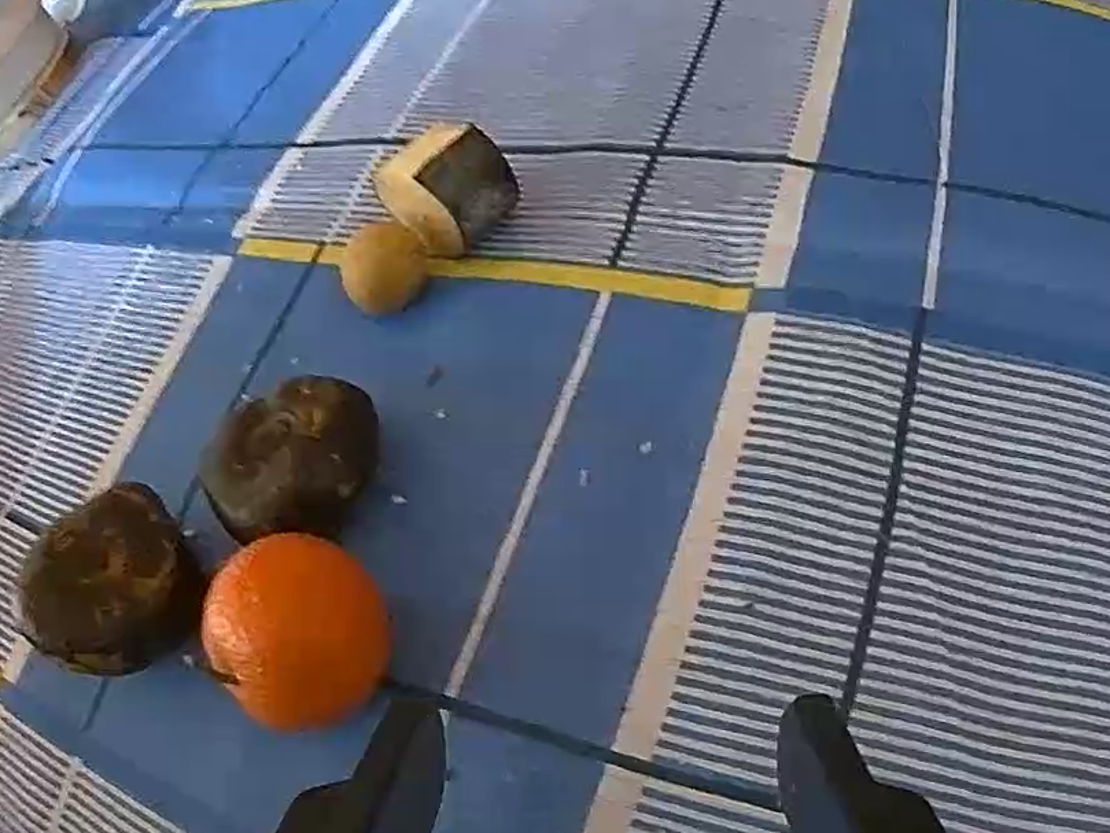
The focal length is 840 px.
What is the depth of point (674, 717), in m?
0.16
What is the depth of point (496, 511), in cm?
18.7
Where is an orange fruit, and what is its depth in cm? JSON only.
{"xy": [295, 629], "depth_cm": 14.9}
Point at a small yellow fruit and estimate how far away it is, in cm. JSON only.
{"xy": [387, 262], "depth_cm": 21.0}
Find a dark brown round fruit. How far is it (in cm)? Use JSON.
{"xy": [287, 461], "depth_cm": 17.9}
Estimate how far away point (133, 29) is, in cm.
37.4
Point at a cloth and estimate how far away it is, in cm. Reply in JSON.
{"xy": [1088, 350], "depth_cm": 17.1}
